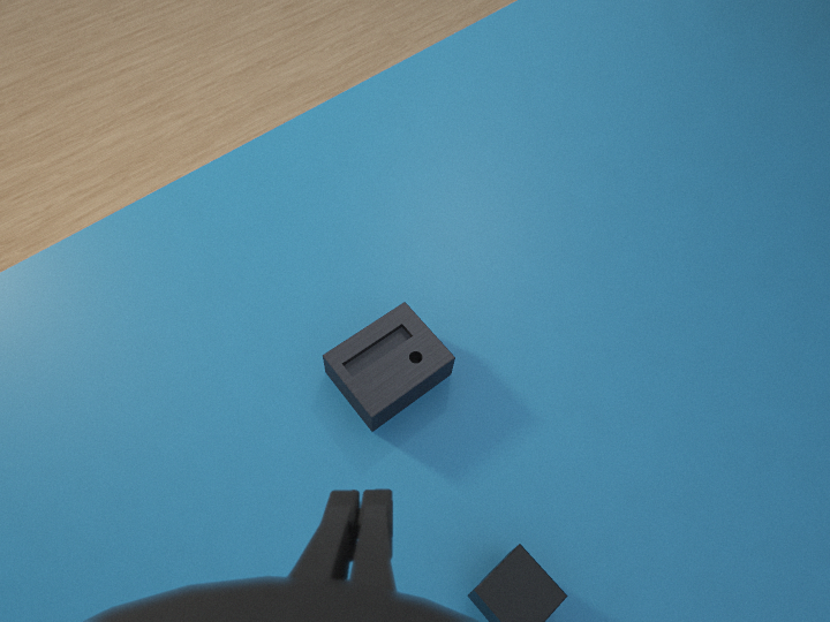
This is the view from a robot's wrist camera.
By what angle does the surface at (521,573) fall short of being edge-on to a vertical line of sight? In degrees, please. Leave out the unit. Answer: 90
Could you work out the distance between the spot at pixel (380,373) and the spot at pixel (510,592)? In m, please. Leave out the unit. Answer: 0.134
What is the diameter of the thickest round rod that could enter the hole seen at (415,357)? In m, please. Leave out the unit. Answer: 0.008
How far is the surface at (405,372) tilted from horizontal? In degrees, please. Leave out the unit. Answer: 0
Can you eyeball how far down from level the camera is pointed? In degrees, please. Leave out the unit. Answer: 59
